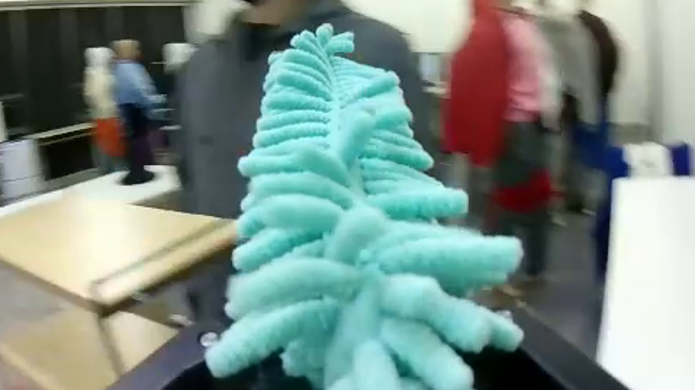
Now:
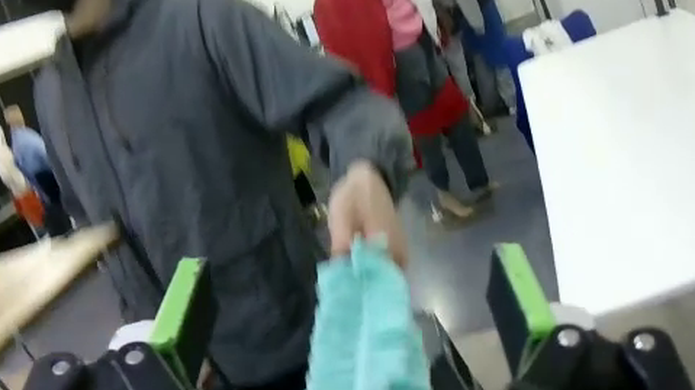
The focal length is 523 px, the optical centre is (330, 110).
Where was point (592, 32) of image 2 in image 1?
[693, 172]
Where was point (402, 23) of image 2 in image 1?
[523, 98]
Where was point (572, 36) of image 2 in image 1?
[674, 170]
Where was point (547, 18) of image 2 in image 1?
[652, 137]
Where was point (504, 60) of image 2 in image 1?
[602, 165]
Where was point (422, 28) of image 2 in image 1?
[540, 108]
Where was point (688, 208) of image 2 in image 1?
out of view
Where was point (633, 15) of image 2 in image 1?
out of view
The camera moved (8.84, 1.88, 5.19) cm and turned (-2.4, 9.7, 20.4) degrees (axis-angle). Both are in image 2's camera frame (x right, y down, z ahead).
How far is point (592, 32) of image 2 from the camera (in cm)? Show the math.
Same point in image 1: (693, 172)
Lens distortion: too large to triangulate
Depth: about 222.2 cm
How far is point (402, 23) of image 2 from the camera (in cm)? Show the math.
Same point in image 1: (523, 98)
Lens distortion: too large to triangulate
Depth: about 236.8 cm
